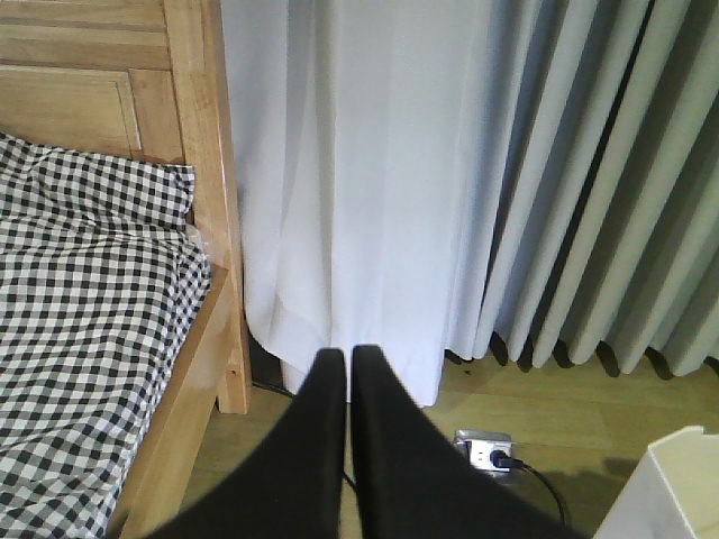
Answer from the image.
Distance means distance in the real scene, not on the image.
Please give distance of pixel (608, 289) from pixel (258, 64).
87.1 cm.
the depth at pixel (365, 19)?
83.2 cm.
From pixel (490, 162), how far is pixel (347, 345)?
44.7 cm.
